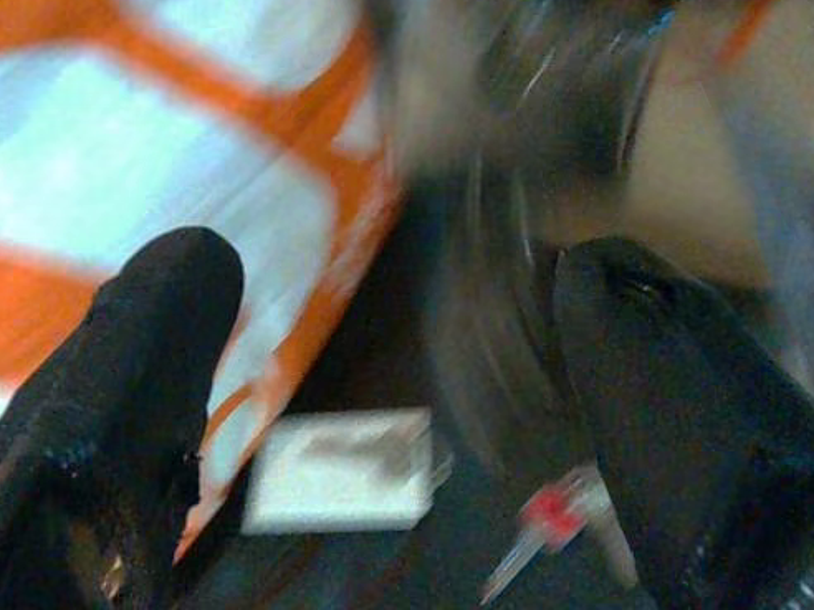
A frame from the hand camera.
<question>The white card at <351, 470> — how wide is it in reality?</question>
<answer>5.5 cm</answer>
